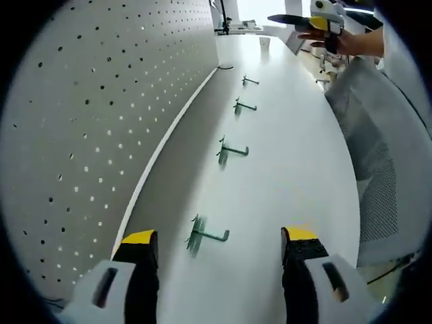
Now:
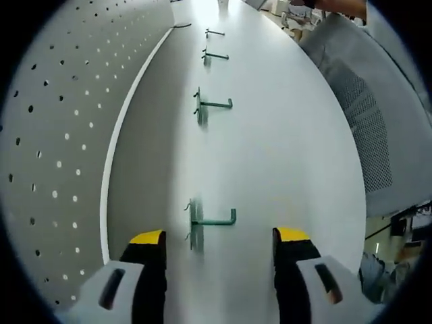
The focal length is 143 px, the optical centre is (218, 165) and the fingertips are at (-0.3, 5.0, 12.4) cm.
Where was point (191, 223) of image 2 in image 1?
[192, 230]
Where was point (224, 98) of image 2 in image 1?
[243, 145]
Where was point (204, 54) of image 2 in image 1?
[236, 103]
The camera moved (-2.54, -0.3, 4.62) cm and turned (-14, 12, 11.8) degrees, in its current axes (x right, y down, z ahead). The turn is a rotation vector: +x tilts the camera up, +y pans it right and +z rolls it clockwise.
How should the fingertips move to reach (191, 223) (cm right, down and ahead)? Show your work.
Match in image 1: (192, 230)
Lens distortion: too large to triangulate
Estimated depth ≈ 12.2 cm
Right of the camera ≈ -2.4 cm
Down from the camera ≈ 5.3 cm
From the fingertips = (right, down, depth) - fingertips = (-2.4, 5.3, 12.2) - (-0.3, 5.0, 12.4) = (-2.1, 0.3, -0.2) cm
Is that point where the fingertips would close? maybe
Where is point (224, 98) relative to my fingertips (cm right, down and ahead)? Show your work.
Match in image 1: (243, 145)
Lens distortion: small
Without the rotation = (243, 145) rotated by (14, -12, -11.8) degrees = (205, 106)
Disparity in x = 205 - 224 = -19 px
Pixels from centre = 205 - 218 = -13 px
Depth = (focal length * move right - pixels from centre * move ahead) / disparity = (143 * (-2.54) - (-13) * 4.62) / (-19) = (-363.22 - (-60.06)) / (-19) = -303.16 / (-19) = 16.0 cm
Right of the camera ≈ 0.8 cm
Down from the camera ≈ -8.2 cm
From the fingertips = (right, down, depth) - fingertips = (0.8, -8.2, 16.0) - (-0.3, 5.0, 12.4) = (1.1, -13.2, 3.6) cm
Is that point where the fingertips would close? no
